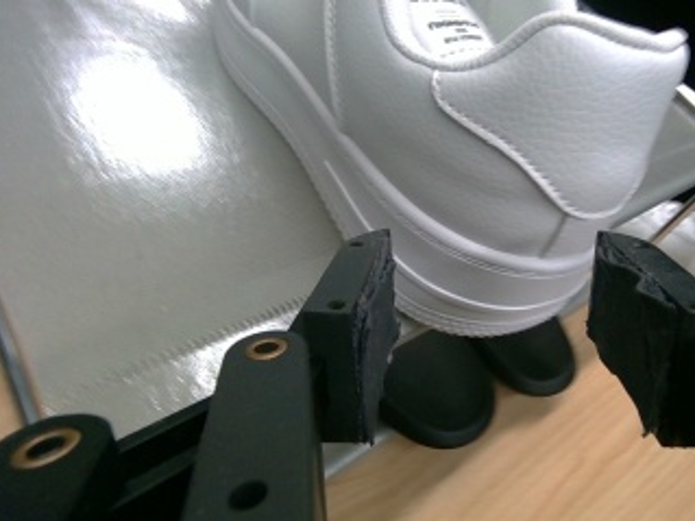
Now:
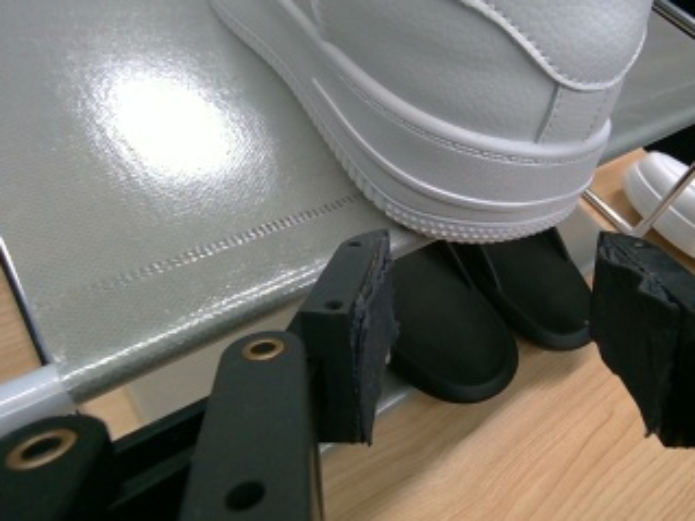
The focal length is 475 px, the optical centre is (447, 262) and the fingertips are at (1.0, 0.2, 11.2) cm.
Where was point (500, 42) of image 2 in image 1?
[516, 177]
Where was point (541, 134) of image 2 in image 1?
[546, 252]
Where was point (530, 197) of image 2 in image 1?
[528, 302]
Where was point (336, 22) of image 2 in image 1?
[356, 125]
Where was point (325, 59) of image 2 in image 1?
[341, 151]
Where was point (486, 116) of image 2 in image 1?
[498, 235]
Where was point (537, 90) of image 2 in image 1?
[546, 217]
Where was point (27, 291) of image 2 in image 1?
[38, 384]
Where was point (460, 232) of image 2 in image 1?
[462, 328]
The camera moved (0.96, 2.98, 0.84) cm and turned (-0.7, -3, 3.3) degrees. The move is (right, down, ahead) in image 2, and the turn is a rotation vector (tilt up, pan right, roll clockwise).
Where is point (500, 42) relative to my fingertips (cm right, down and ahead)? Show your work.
In image 1: (516, 177)
Lens distortion: small
With the camera's turn undone = (516, 177) rotated by (0.7, 3, -3.3) degrees = (537, 166)
Shift in y = 166 − 42 = 124 px
Pixels from centre = 166 − 262 = -96 px
Depth = (focal length × move down − pixels from centre × move ahead) / shift = (475 × 2.98 − (-96) × 0.84) / 124 = (1415.5 − (-80.64)) / 124 = 1496.14 / 124 = 12.1 cm
Right of the camera = (x − centre x) × depth / focal length = (500 − 447) × 12.1 / 475 = 1.4 cm
Down from the camera = (y − centre y) × depth / focal length = (42 − 262) × 12.1 / 475 = -5.6 cm
Offset = (right, down, depth) − fingertips = (1.4, -5.6, 12.1) − (1.0, 0.2, 11.2) = (0.4, -5.8, 0.9) cm
Between the fingers? no
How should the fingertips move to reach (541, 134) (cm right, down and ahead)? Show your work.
In image 1: (546, 252)
Lens distortion: small
With the camera's turn undone = (546, 252) rotated by (0.7, 3, -3.3) degrees = (571, 240)
Shift in y = 240 − 134 = 106 px
Pixels from centre = 240 − 262 = -22 px
Depth = (focal length × move down − pixels from centre × move ahead) / shift = (475 × 2.98 − (-22) × 0.84) / 106 = (1415.5 − (-18.48)) / 106 = 1433.98 / 106 = 13.5 cm
Right of the camera = (x − centre x) × depth / focal length = (541 − 447) × 13.5 / 475 = 2.7 cm
Down from the camera = (y − centre y) × depth / focal length = (134 − 262) × 13.5 / 475 = -3.6 cm
Offset = (right, down, depth) − fingertips = (2.7, -3.6, 13.5) − (1.0, 0.2, 11.2) = (1.7, -3.8, 2.3) cm
Between the fingers? no
